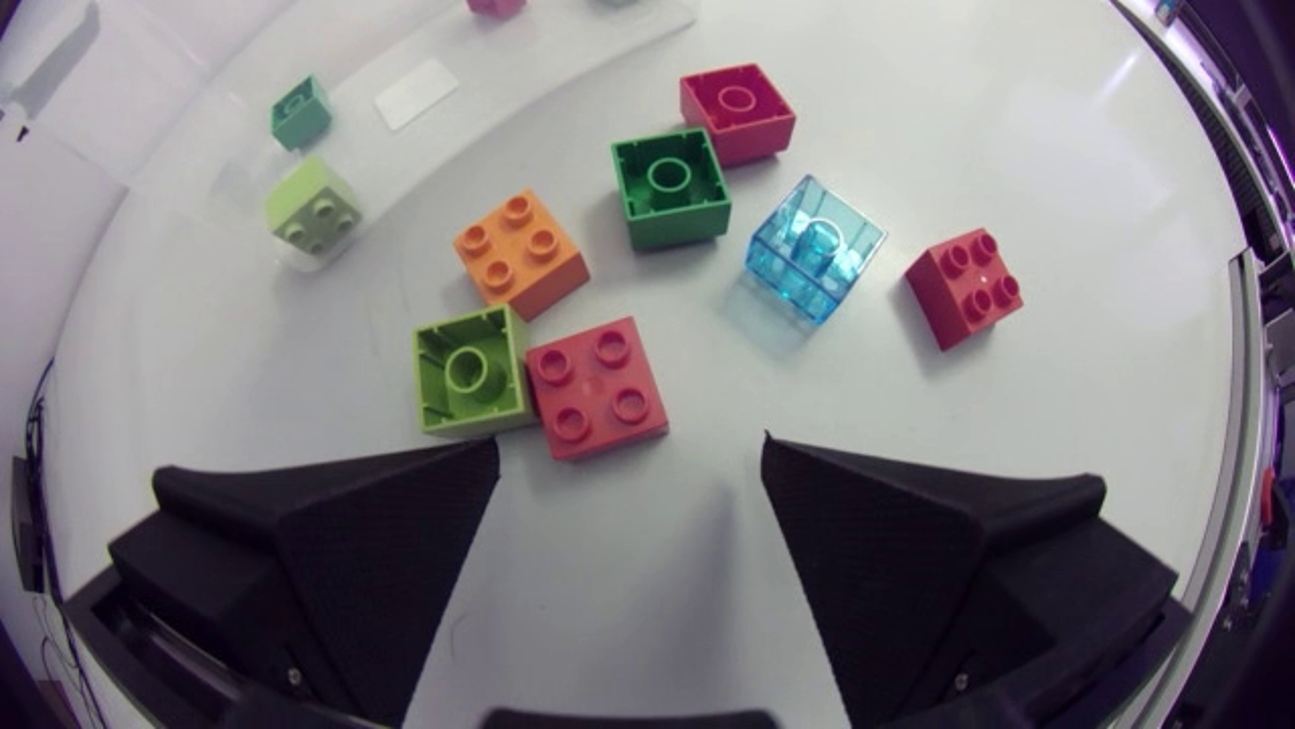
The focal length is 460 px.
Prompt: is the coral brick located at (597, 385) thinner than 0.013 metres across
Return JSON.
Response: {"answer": false}

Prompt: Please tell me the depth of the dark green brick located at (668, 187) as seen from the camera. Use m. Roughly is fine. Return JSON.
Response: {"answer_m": 0.15}

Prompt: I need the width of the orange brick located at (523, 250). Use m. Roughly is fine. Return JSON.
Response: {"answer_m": 0.03}

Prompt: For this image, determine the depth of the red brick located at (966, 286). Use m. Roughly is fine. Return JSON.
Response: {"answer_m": 0.12}

